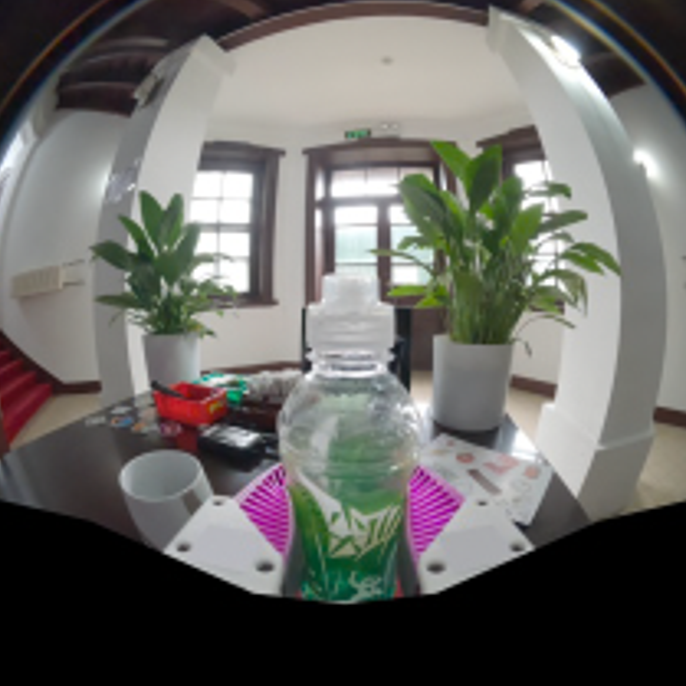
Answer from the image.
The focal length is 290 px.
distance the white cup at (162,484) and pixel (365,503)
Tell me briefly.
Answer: 245 mm
